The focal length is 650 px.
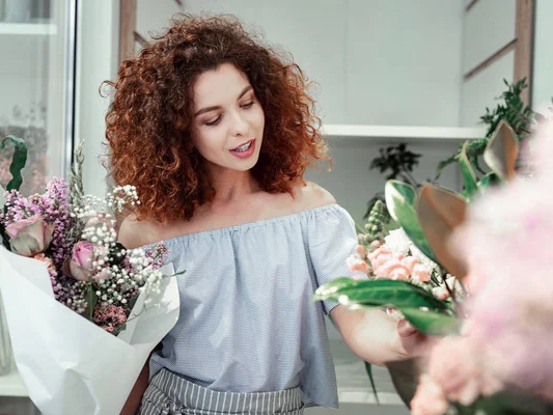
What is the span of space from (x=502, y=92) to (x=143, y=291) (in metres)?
1.32

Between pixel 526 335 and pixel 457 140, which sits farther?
pixel 457 140

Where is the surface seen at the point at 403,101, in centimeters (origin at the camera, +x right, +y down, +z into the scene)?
(44, -37, 225)

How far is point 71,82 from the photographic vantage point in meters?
1.49

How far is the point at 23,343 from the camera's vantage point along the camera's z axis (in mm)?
823

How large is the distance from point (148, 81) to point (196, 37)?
11 cm

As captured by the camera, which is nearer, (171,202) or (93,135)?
(171,202)

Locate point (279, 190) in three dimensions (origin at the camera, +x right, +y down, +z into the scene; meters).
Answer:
(0.01, -0.03, 1.12)

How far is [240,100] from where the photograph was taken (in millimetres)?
1014

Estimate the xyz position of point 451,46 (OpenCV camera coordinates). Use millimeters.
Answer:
(603, -555, 2252)

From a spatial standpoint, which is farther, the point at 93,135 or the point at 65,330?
the point at 93,135

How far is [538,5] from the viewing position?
174cm

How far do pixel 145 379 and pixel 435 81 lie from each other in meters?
1.53

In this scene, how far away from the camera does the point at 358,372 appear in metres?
1.81

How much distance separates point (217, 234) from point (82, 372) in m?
0.34

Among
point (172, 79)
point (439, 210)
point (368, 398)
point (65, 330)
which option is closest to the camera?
point (439, 210)

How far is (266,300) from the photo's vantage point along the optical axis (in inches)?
40.5

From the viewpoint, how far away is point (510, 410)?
34 cm

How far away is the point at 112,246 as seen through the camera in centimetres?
88

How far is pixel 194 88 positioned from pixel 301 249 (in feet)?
1.01

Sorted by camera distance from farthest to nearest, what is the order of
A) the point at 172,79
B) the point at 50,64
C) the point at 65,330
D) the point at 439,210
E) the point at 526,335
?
the point at 50,64
the point at 172,79
the point at 65,330
the point at 439,210
the point at 526,335

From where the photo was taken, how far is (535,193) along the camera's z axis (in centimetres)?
32

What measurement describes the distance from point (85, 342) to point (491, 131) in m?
1.24
